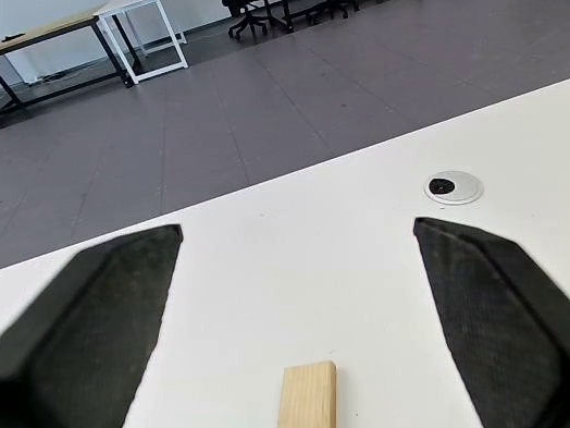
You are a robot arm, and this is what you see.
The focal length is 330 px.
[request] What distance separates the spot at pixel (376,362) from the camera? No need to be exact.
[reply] About 26 centimeters
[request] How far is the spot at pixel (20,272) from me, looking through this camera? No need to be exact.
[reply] About 44 centimeters
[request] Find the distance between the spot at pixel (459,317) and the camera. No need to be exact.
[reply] About 7 centimeters
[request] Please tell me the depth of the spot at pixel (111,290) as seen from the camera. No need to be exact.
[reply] About 7 centimeters
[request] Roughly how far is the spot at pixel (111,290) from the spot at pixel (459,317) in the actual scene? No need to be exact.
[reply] About 8 centimeters
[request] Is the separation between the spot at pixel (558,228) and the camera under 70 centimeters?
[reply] Yep
